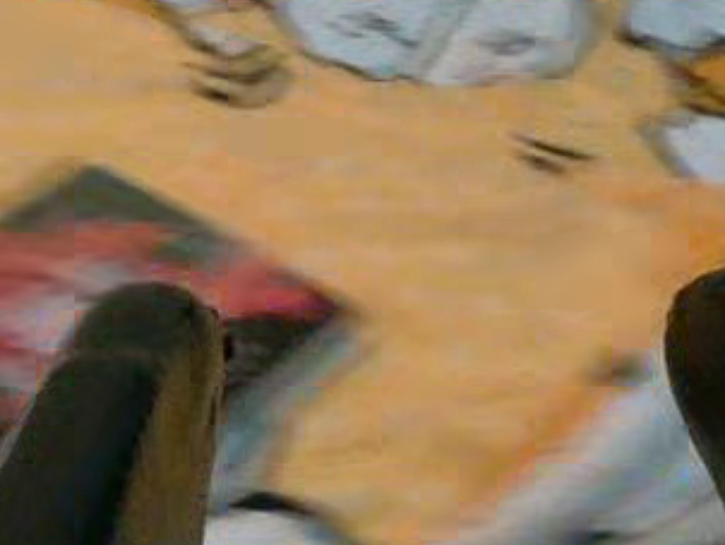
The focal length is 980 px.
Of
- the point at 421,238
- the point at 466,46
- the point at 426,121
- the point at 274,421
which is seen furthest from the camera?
the point at 466,46

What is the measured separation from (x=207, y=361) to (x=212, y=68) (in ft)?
1.222

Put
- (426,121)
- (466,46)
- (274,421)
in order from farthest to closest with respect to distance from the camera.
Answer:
(466,46) > (426,121) > (274,421)

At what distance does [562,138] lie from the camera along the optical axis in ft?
1.398

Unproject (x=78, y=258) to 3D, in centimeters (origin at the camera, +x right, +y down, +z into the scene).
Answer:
(-9.8, -0.4, 33.8)

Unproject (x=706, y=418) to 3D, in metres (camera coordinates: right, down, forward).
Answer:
(0.034, 0.015, 0.097)

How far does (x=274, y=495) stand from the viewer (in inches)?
10.61

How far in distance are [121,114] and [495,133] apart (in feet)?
0.521

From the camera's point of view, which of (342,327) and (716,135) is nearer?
(342,327)

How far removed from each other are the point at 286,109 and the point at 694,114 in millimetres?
191

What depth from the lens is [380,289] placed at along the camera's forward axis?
331 mm

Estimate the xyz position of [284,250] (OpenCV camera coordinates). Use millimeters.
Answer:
(-28, -7, 343)

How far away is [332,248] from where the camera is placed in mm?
345

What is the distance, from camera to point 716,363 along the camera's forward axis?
9.3 centimetres

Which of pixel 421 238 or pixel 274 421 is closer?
pixel 274 421

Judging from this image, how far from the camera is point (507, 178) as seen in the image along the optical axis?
0.382 m

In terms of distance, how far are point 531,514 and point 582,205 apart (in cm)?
16.9

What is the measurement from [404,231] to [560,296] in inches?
2.43

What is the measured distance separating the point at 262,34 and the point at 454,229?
8.70 inches

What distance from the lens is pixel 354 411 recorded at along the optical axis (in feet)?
0.960

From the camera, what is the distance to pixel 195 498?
3.61 inches

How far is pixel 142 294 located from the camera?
9.4 centimetres

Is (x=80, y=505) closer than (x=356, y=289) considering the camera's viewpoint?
Yes
